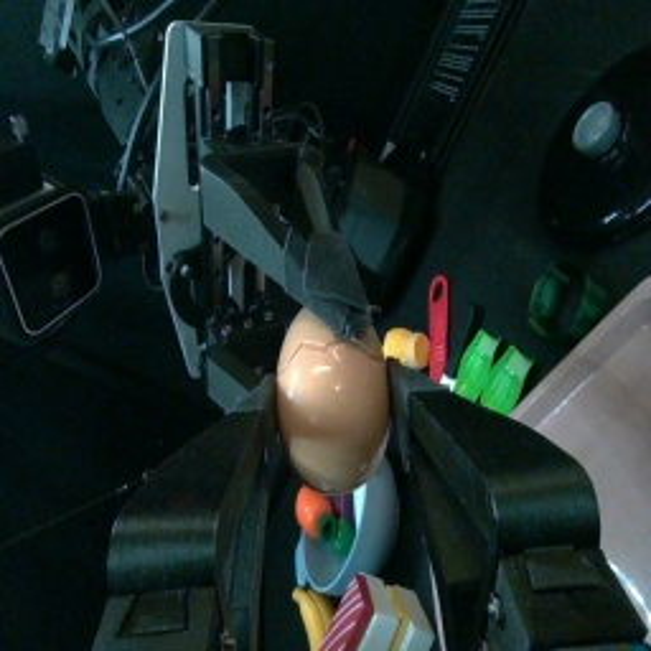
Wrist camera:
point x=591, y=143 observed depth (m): 0.264
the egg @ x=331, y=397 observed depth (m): 0.122
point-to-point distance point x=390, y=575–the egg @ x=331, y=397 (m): 0.292
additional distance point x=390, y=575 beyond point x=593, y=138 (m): 0.102
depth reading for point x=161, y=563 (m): 0.069
